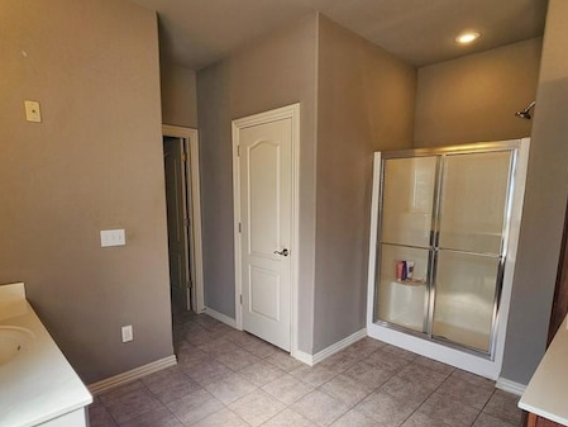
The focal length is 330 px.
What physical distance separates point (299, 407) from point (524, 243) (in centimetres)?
191

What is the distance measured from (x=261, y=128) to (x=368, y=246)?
1.50 metres

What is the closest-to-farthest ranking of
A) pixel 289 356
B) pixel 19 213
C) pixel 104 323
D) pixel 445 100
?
pixel 19 213
pixel 104 323
pixel 289 356
pixel 445 100

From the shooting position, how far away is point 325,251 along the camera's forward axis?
2.72 metres

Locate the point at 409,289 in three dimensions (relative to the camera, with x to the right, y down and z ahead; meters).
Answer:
(1.25, 0.78, 3.28)

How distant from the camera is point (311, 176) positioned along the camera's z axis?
2581 millimetres

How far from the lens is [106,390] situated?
2226 mm

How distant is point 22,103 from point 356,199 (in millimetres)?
2465

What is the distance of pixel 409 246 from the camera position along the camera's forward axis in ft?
10.4

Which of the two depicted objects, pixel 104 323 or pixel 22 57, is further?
pixel 104 323

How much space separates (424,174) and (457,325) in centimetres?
141

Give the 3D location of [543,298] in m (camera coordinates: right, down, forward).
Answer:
(1.75, 0.59, 2.25)

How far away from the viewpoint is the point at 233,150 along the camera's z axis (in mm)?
3228

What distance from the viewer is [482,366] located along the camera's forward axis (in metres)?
2.56

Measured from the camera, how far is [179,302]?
13.4 ft

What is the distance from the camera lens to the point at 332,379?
2.47 meters

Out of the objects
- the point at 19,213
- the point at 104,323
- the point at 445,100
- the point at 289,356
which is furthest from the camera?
the point at 445,100

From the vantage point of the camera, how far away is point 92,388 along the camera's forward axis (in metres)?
2.19

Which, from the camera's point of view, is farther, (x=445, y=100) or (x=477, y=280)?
(x=445, y=100)

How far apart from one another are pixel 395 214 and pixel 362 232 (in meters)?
0.40

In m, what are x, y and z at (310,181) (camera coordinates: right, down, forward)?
(0.20, -0.23, 2.59)

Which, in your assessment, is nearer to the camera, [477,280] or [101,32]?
[101,32]

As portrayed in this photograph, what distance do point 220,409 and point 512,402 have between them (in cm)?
202
